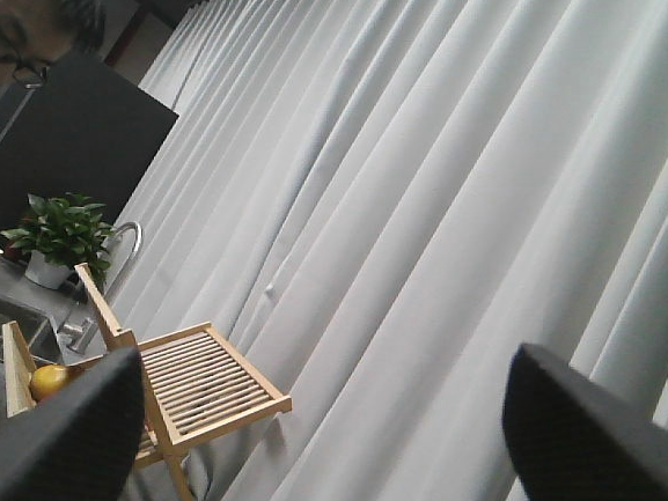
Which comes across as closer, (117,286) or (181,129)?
(117,286)

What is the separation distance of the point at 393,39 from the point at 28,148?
1.627 metres

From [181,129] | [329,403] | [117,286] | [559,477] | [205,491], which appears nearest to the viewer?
[559,477]

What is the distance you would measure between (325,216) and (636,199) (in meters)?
0.679

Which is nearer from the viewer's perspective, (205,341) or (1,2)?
(1,2)

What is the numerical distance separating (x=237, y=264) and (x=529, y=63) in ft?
2.776

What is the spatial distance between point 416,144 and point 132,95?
1.844 meters

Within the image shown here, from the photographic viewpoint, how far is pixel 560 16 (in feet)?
3.360

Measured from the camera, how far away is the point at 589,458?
0.286 ft

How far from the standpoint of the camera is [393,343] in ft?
2.949

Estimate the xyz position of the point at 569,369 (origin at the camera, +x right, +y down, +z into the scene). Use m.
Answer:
(0.042, 0.021, 0.103)

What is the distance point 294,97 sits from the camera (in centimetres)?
185.2

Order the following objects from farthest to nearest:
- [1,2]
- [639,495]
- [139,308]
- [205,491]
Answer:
[139,308] > [205,491] > [1,2] > [639,495]

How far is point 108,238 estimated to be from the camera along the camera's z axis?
2202 millimetres

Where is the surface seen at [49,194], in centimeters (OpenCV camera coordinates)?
(-117.1, -22.9, 234.2)

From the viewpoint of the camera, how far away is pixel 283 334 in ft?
3.737

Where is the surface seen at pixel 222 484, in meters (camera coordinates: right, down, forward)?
(-0.207, 0.435, 1.079)

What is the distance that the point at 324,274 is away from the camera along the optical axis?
111.8 centimetres

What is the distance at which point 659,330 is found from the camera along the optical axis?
0.640 metres

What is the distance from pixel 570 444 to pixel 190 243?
1.891 meters

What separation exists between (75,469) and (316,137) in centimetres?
141.9

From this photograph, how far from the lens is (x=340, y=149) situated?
137.8cm

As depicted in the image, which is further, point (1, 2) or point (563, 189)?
point (563, 189)
